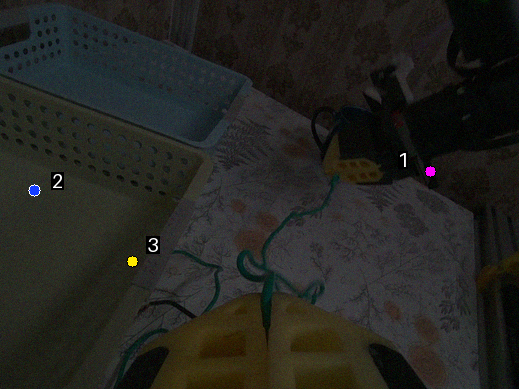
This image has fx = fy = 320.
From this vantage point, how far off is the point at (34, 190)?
around 29.6 cm
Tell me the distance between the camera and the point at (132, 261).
around 27.4 cm
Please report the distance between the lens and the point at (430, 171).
around 29.5 cm
